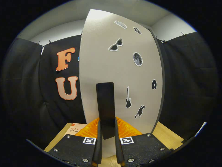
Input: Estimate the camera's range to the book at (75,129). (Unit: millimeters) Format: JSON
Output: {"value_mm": 477}
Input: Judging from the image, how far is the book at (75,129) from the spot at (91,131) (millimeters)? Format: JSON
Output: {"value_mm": 595}
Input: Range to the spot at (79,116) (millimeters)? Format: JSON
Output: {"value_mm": 747}
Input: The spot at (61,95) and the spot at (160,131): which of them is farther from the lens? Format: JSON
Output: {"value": "spot at (61,95)"}
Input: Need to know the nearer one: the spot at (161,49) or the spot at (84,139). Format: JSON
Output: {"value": "spot at (84,139)"}
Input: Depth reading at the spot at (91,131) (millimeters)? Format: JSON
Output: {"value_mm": 90}
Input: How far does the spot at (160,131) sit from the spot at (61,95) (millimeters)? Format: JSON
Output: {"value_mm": 1128}
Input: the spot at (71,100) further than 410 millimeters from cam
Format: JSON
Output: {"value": true}
